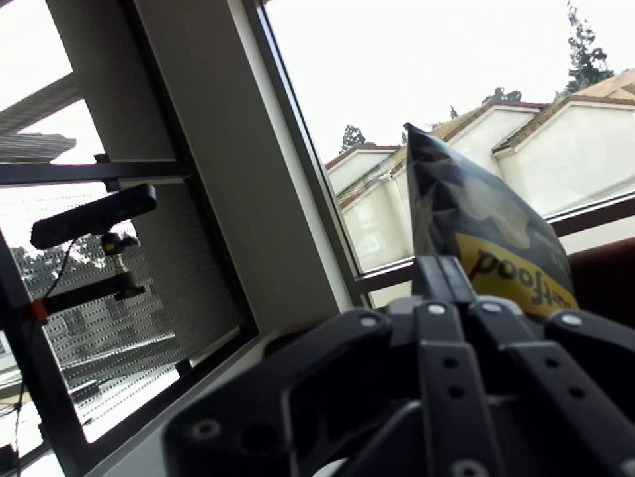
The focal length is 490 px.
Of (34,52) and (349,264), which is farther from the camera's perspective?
(349,264)

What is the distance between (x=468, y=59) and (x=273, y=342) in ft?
3.16

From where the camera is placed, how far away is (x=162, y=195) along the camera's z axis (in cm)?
128.8

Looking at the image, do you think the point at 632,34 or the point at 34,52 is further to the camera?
the point at 632,34

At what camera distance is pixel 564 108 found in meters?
1.30

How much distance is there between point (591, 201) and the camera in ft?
4.25

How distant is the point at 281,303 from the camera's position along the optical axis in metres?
1.40

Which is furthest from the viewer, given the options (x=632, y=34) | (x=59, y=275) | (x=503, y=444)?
(x=632, y=34)

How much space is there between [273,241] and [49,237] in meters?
0.74

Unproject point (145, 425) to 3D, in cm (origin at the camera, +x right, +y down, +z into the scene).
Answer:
(-32.9, 35.8, 95.1)

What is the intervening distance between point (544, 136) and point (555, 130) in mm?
32

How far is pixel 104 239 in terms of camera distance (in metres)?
0.73

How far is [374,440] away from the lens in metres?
0.09

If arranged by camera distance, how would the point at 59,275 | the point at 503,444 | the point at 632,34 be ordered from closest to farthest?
the point at 503,444, the point at 59,275, the point at 632,34

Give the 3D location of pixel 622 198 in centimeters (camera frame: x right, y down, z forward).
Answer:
(73.4, -9.6, 112.5)

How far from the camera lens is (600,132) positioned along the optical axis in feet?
4.19

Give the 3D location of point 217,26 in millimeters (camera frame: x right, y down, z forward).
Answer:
(-267, -570, 1325)

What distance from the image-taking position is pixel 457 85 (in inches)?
53.75

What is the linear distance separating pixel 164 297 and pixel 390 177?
725mm

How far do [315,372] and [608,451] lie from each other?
5.4cm

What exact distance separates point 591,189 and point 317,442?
4.648ft

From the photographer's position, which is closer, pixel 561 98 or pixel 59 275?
pixel 59 275

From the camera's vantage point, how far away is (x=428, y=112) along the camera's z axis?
1399 millimetres
